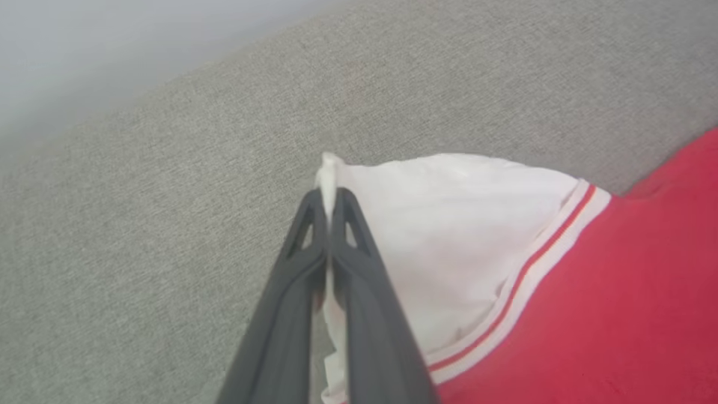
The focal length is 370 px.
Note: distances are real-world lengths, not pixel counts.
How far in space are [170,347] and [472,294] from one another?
0.15 m

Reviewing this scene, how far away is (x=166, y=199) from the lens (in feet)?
0.71

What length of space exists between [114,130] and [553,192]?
0.921 feet

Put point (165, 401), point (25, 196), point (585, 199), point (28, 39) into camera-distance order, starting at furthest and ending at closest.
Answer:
1. point (28, 39)
2. point (25, 196)
3. point (585, 199)
4. point (165, 401)

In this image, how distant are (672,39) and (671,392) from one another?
0.23 meters

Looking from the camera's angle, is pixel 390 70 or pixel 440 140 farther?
pixel 390 70

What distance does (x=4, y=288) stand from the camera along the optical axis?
0.20 m

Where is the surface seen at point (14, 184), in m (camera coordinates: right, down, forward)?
(-0.232, -0.011, 0.231)

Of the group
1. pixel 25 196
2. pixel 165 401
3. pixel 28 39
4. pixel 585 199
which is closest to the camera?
pixel 165 401

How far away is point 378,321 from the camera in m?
0.07

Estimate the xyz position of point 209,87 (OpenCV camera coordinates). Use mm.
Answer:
(-110, -84, 258)

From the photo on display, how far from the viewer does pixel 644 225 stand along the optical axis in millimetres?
196

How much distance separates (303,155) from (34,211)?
17.6cm

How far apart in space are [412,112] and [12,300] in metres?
0.26

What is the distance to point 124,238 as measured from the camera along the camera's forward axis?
0.21 metres

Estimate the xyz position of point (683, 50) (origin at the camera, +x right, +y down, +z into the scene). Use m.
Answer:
(0.224, -0.104, 0.245)

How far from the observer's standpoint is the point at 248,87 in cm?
25.3

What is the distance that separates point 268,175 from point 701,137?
0.26m

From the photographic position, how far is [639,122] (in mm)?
224

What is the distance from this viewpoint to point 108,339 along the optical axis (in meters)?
0.19

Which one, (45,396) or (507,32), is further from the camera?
(507,32)

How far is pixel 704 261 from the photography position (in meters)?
0.19

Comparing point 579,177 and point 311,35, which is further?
point 311,35
